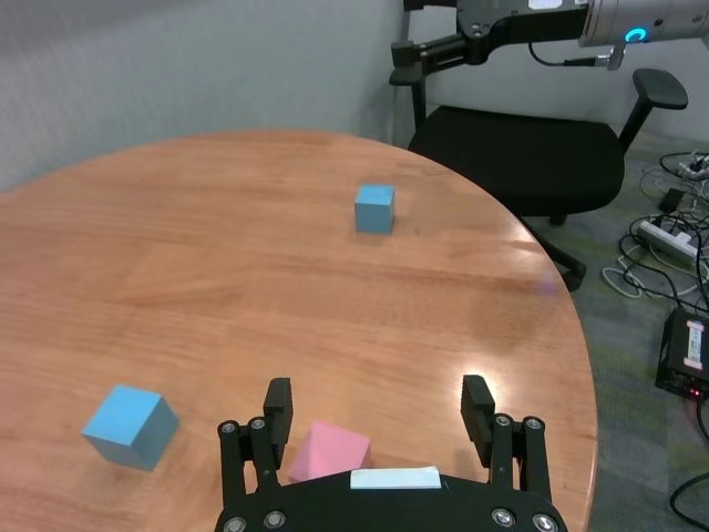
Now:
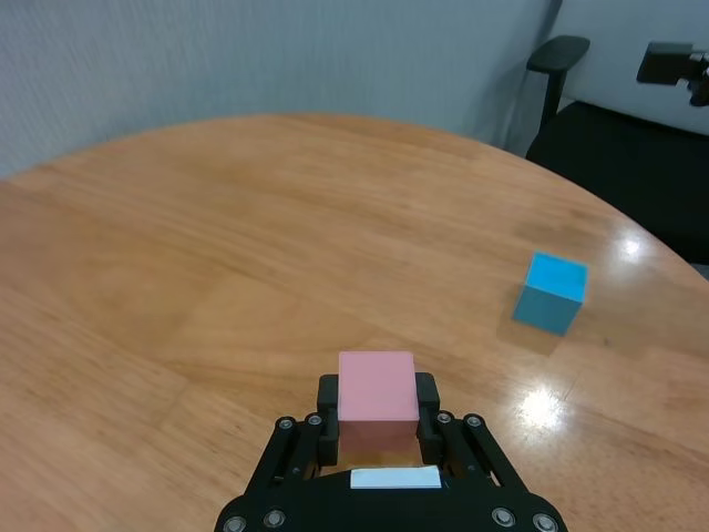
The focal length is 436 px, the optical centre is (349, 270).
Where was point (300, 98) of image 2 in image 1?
[196, 128]
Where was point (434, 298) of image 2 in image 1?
[304, 230]
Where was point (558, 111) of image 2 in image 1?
[427, 115]
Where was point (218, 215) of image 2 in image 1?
[141, 210]
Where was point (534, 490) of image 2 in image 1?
[370, 312]
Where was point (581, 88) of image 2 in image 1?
[439, 94]
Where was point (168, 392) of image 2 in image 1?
[124, 316]
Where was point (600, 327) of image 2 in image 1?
[413, 225]
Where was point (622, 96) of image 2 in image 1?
[472, 96]
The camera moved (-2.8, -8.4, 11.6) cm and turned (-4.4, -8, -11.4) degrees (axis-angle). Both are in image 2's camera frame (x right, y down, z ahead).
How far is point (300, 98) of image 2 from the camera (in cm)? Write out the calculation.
Match in image 1: (196, 128)
Lens distortion: small
Without the rotation = (196, 128) rotated by (4.4, 8, 11.4) degrees = (291, 74)
Disparity in y = 74 − 98 = -24 px
Pixels from centre = 74 − 270 = -196 px
Depth = (focal length × move down − pixels from centre × move ahead) / disparity = (436 × (-8.4) − (-196) × 11.6) / (-24) = (-3662.4 − (-2273.6)) / (-24) = -1388.8 / (-24) = 57.9 cm
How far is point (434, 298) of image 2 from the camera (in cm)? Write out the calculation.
Match in image 1: (304, 230)
Lens distortion: small
Without the rotation = (304, 230) rotated by (4.4, 8, 11.4) degrees = (377, 194)
Disparity in y = 194 − 298 = -104 px
Pixels from centre = 194 − 270 = -76 px
Depth = (focal length × move down − pixels from centre × move ahead) / disparity = (436 × (-8.4) − (-76) × 11.6) / (-104) = (-3662.4 − (-881.6)) / (-104) = -2780.8 / (-104) = 26.7 cm
